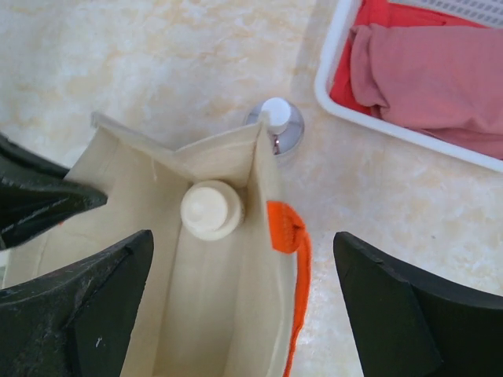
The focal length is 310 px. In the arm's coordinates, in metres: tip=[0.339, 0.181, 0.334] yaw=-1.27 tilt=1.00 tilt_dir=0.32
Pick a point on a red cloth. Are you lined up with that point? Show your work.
Red cloth: pixel (383, 13)
Spot straight below the gripper: (252, 231)
Gap right in the image ≈ 0.184 m
Gap up in the image ≈ 0.305 m
Image right, in the arm's axes = (cos(yaw), sin(yaw)) = (cos(-1.27), sin(-1.27)) = (0.296, -0.955)
Image up, in the arm's axes = (-sin(yaw), cos(yaw)) = (0.955, 0.296)
Move = gap right * image right + gap up * image up = 0.184 * (0.296, -0.955) + 0.305 * (0.955, 0.296) = (0.346, -0.085) m
Goal = tip + move = (0.339, 0.181) + (0.346, -0.085) = (0.685, 0.096) m
Distance to move = sqrt(0.346^2 + (-0.085)^2) = 0.356 m
Lined up (within 0.02 m)? 0.356 >= 0.02, so no
